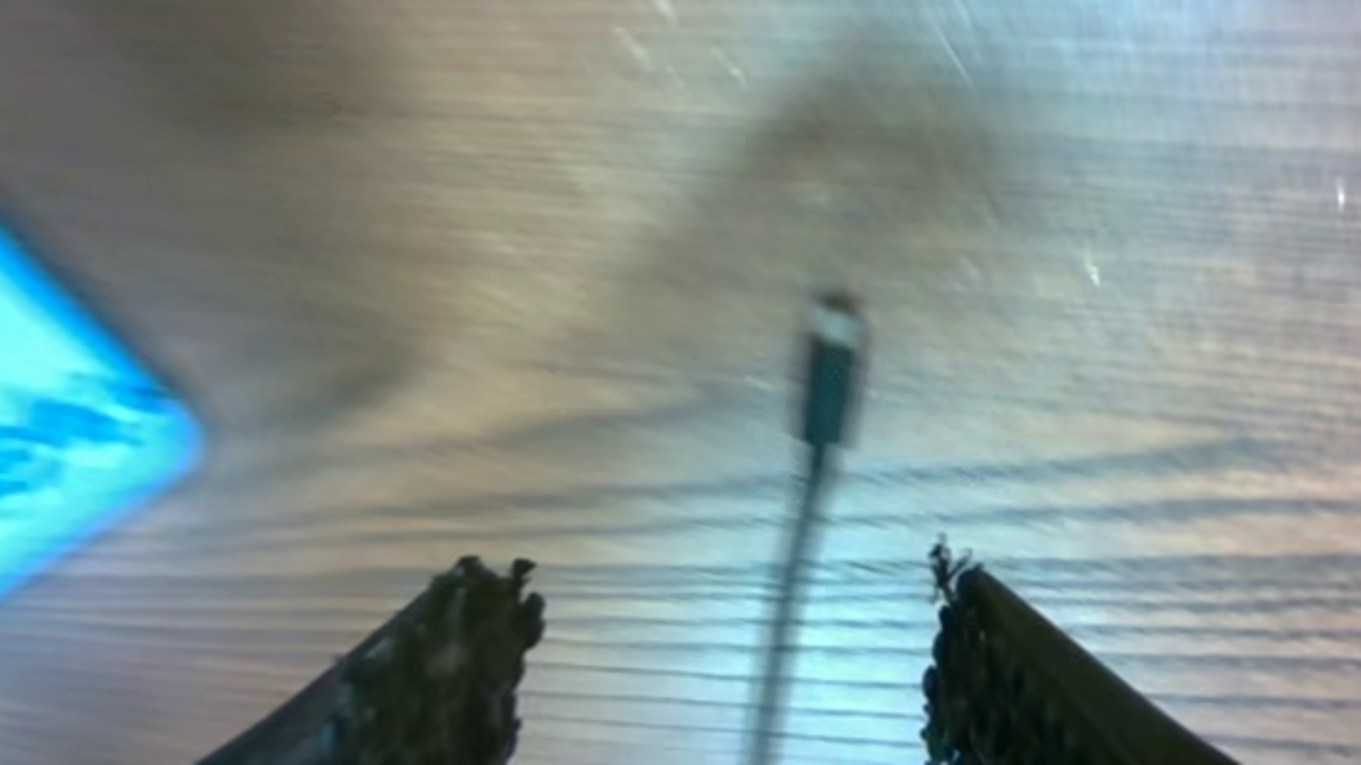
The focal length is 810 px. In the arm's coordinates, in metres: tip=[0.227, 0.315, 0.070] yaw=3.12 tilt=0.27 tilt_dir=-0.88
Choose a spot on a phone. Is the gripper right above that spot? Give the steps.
Phone: at (73, 424)
Going straight down, the gripper lands at: (807, 395)
Error right in the image: about -0.084 m
Error up in the image: about 0.018 m (as if seen from straight overhead; perspective puts the point's pixel below the landing spot)
Image right, in the arm's axes = (cos(yaw), sin(yaw)) = (cos(3.12), sin(3.12)) = (-1.000, 0.022)
Image up, in the arm's axes = (-sin(yaw), cos(yaw)) = (-0.022, -1.000)
Move = error right * image right + error up * image up = -0.084 * (-1.000, 0.022) + 0.018 * (-0.022, -1.000) = (0.084, -0.020) m
New position = tip + move = (0.227, 0.315) + (0.084, -0.020) = (0.311, 0.295) m
Length of the move = sqrt(0.084^2 + (-0.020)^2) = 0.086 m
Lined up (within 0.02 m)? 0.086 >= 0.02, so no
